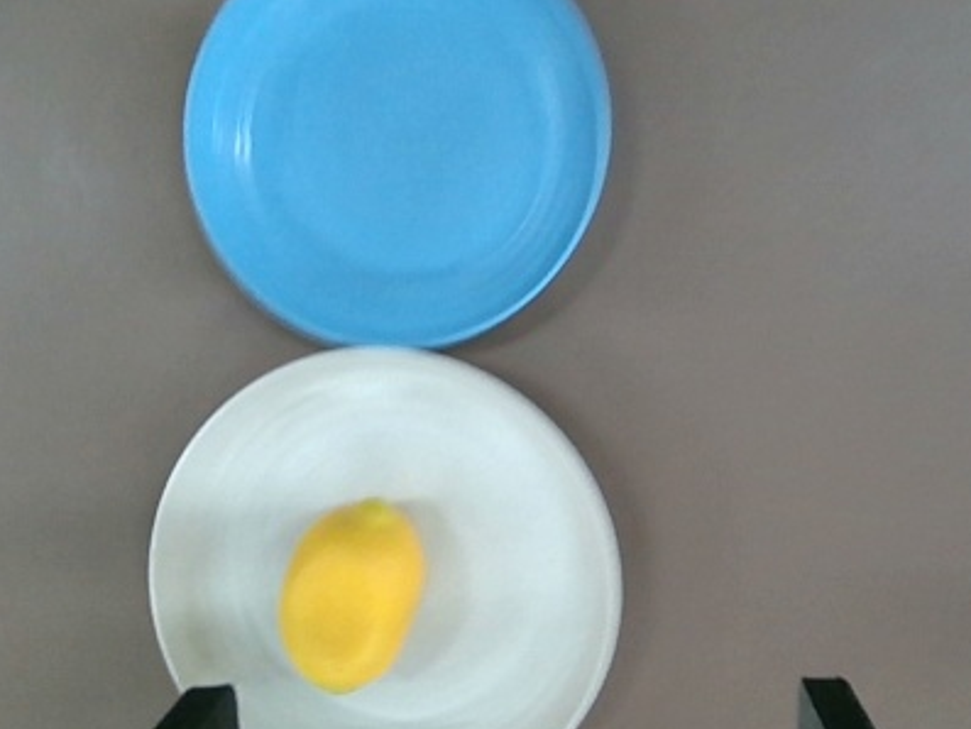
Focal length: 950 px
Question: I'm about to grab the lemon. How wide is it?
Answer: 6.0 centimeters, roughly.

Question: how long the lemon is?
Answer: Somewhere around 8.5 centimeters.

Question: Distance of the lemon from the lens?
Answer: Depth: 41.0 centimeters.

